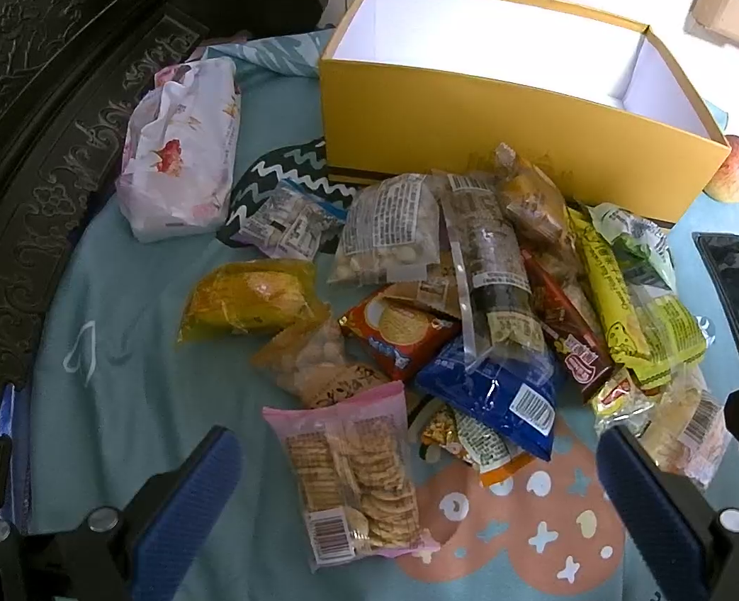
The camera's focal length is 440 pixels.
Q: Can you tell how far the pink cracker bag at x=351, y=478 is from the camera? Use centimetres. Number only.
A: 22.6
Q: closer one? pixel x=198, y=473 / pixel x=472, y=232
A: pixel x=198, y=473
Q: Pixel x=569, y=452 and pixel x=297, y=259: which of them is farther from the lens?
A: pixel x=297, y=259
